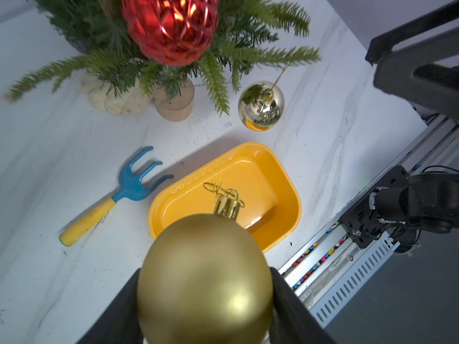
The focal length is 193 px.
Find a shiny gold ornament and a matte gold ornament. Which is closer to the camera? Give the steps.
Shiny gold ornament: pixel (261, 105), depth ≈ 23.8 cm
Matte gold ornament: pixel (205, 252), depth ≈ 6.8 cm
Comparison: 6.8 < 23.8
Answer: matte gold ornament
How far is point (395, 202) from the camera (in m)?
0.355
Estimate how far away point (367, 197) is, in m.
0.411
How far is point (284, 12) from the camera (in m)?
0.168
